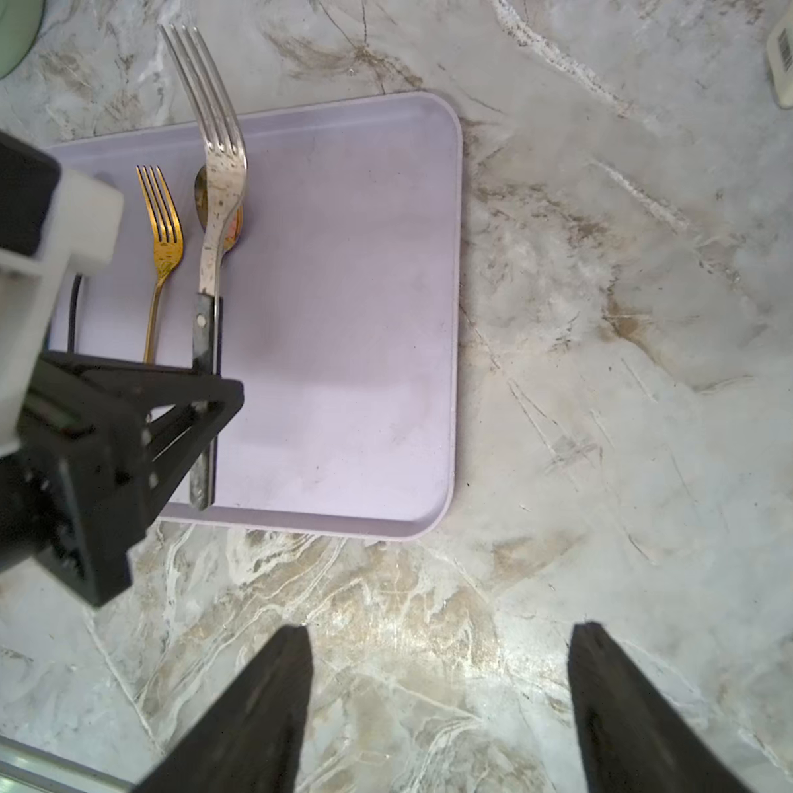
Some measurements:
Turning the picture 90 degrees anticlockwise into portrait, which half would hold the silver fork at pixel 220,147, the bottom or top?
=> Bottom.
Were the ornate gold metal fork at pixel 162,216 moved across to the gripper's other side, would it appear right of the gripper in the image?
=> Yes.
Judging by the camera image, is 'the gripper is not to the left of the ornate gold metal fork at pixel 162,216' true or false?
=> True.
